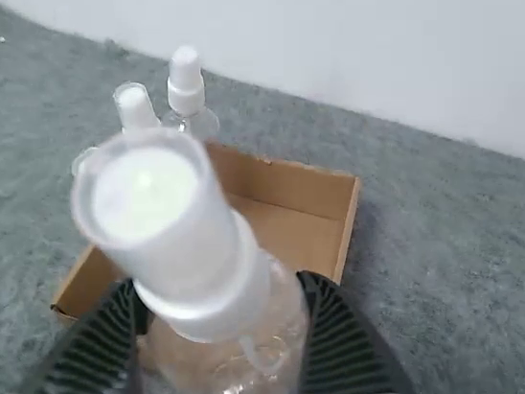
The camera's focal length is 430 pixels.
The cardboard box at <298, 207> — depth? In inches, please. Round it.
Around 14 in
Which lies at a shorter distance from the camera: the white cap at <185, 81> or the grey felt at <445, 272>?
The white cap
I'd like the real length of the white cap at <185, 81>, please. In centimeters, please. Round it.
Around 4 cm
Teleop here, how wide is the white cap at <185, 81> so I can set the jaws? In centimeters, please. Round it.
Around 2 cm
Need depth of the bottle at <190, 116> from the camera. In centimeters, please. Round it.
Around 28 cm
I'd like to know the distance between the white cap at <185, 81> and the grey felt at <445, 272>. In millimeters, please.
Around 228 mm
